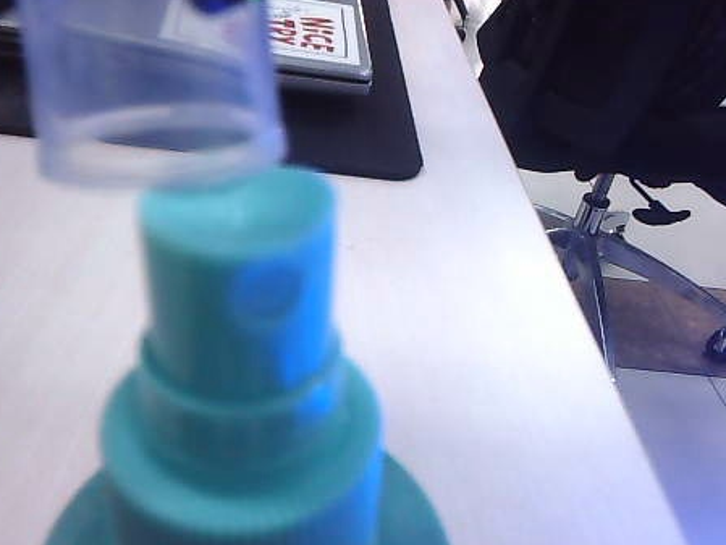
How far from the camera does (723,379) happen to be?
1.236m

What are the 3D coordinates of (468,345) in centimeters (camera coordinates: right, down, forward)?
(3.2, 2.2, 22.7)

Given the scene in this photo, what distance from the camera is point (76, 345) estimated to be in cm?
19.9

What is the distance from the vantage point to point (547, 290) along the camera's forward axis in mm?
258

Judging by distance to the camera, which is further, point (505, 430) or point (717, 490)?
point (717, 490)

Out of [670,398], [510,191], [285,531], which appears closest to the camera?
[285,531]

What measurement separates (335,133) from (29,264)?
147 mm

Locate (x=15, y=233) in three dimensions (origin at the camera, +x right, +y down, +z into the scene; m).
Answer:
(-0.113, -0.013, 0.235)

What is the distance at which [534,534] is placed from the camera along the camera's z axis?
0.175 m

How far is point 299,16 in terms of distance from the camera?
1.251 ft

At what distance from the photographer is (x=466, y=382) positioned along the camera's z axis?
0.213 metres

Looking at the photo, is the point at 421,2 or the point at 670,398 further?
the point at 670,398

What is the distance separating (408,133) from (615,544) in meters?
0.205

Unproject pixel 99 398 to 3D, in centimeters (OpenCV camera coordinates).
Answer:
(-6.8, 3.2, 18.6)

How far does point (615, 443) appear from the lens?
0.669 ft

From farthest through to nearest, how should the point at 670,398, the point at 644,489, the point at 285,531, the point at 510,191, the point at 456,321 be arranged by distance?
the point at 670,398 > the point at 510,191 > the point at 456,321 > the point at 644,489 > the point at 285,531

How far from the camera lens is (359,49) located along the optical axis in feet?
1.171

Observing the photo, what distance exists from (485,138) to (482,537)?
0.222 m

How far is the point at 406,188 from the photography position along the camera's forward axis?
0.300 meters

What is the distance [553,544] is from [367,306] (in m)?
0.091

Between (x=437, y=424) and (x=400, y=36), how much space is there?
1.032ft

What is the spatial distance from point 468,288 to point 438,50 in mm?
235

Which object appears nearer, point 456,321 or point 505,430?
point 505,430
